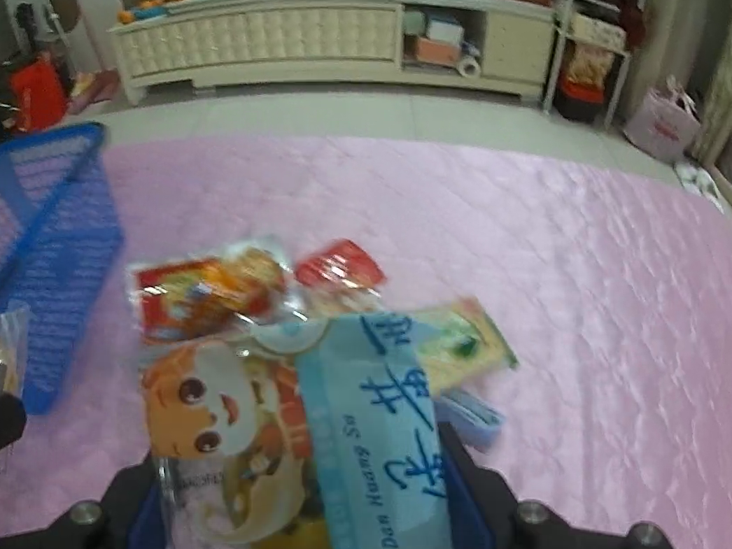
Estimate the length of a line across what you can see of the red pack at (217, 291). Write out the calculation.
True span ≈ 13.7 cm
Edges: (137, 308), (289, 277)
Span in pixels = √((289 - 137)² + (308 - 277)²) = 155 px
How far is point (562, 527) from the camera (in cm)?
6.6
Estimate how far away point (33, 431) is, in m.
0.294
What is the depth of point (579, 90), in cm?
124.0
